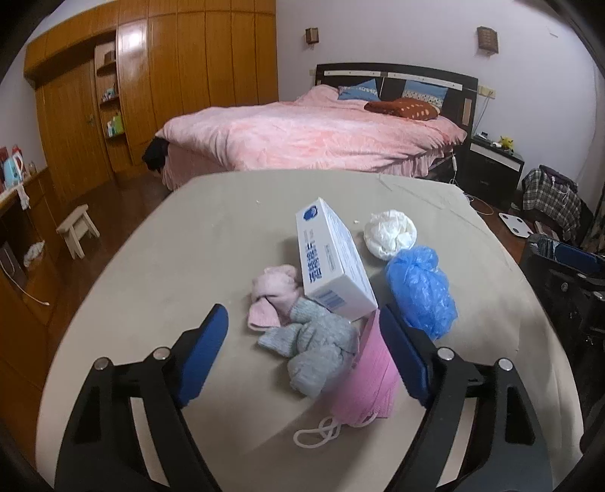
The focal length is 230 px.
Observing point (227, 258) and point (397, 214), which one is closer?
point (397, 214)

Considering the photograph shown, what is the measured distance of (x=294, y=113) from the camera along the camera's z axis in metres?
1.18

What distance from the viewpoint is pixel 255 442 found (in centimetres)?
10.7

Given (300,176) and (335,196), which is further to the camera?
(300,176)

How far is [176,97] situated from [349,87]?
2.08 metres

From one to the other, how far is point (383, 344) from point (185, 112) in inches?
127.07

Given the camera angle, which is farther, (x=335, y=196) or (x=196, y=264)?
(x=335, y=196)

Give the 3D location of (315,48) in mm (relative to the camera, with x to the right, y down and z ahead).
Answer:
(144, -2644, 2222)

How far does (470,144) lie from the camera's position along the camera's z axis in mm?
1357

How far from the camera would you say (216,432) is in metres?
0.11

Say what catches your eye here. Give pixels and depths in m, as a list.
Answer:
- white crumpled wad (390, 235): 0.217 m
- white box (333, 261): 0.157 m
- pink cloth (272, 295): 0.168 m
- pink face mask (371, 379): 0.129 m
- beige table (182, 265): 0.241 m
- grey cloth (318, 352): 0.121 m

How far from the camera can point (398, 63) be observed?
1.68m

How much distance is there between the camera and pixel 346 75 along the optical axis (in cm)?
212.8

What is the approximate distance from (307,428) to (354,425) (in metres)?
0.03

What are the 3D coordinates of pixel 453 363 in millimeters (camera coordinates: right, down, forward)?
(52, 40, 61)

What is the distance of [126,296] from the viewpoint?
7.94 inches

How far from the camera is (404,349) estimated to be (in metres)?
0.08

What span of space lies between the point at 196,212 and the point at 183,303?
0.18 metres
